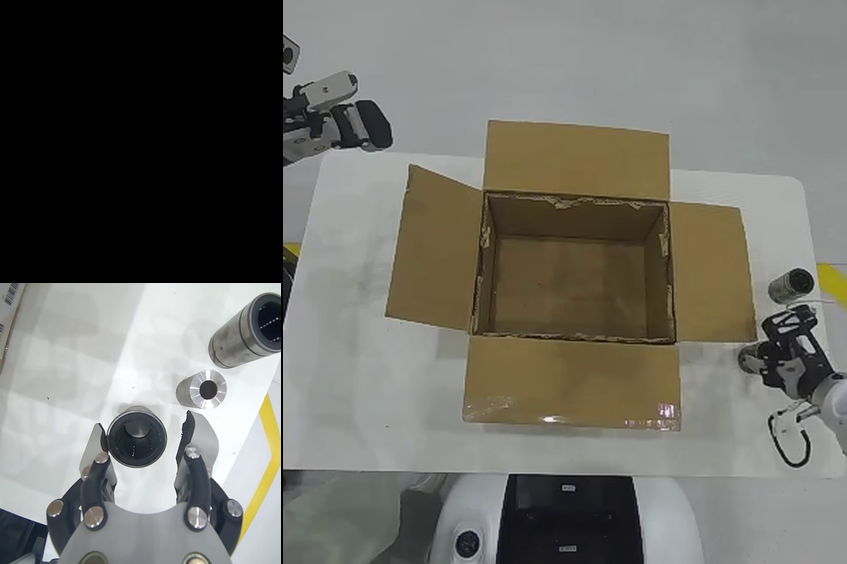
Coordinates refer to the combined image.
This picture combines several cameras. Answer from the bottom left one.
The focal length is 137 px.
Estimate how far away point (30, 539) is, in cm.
47.0
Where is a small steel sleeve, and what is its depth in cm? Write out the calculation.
Position in the image: (202, 389)
Endpoints: (194, 374), (210, 409)
Apparent span = sqrt((210 - 194)^2 + (409 - 374)^2) = 38 px
Actual span: about 3.6 cm
Depth = focal length * actual span / apparent span = 137 * 3.6 / 38 = 13.0 cm
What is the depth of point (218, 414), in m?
0.18
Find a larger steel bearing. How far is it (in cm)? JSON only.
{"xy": [252, 333], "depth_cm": 10.2}
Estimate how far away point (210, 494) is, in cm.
6.9
